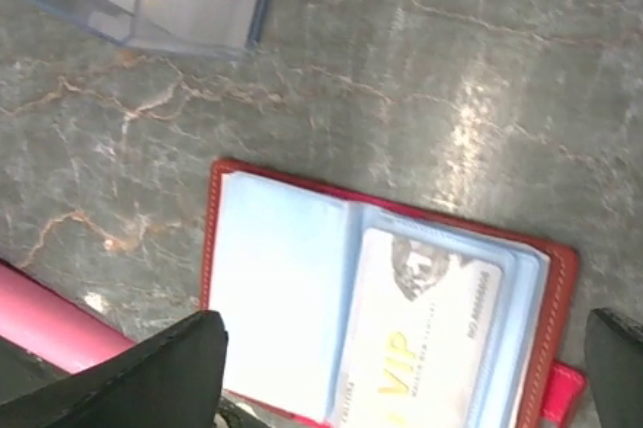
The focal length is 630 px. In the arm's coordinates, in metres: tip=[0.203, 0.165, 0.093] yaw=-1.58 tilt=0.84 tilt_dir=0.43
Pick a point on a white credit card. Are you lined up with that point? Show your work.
White credit card: at (424, 287)
Where the gripper would land if lowered straight down: (500, 270)
Offset right in the image ≈ -0.028 m
Offset up in the image ≈ -0.007 m
Image right, in the arm's axes = (cos(yaw), sin(yaw)) = (cos(-1.58), sin(-1.58)) = (-0.009, -1.000)
Image up, in the arm's axes = (-sin(yaw), cos(yaw)) = (1.000, -0.009)
Move = offset right × image right + offset up × image up = -0.028 × (-0.009, -1.000) + (-0.007) × (1.000, -0.009) = (-0.007, 0.028) m
New position = tip + move = (0.203, 0.165) + (-0.007, 0.028) = (0.196, 0.193) m
Distance to move = √((-0.007)² + 0.028²) = 0.029 m
Lined up (within 0.02 m)? 0.029 ≥ 0.02, so no
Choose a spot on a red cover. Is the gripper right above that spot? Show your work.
Red cover: at (556, 382)
Where the gripper would land if lowered straight down: (500, 270)
Offset right in the image ≈ 0.018 m
Offset up in the image ≈ -0.040 m
Image right, in the arm's axes = (cos(yaw), sin(yaw)) = (cos(-1.58), sin(-1.58)) = (-0.009, -1.000)
Image up, in the arm's axes = (-sin(yaw), cos(yaw)) = (1.000, -0.009)
Move = offset right × image right + offset up × image up = 0.018 × (-0.009, -1.000) + (-0.040) × (1.000, -0.009) = (-0.040, -0.018) m
New position = tip + move = (0.203, 0.165) + (-0.040, -0.018) = (0.163, 0.147) m
Distance to move = √((-0.040)² + (-0.018)²) = 0.044 m
Lined up (within 0.02 m)? 0.044 ≥ 0.02, so no
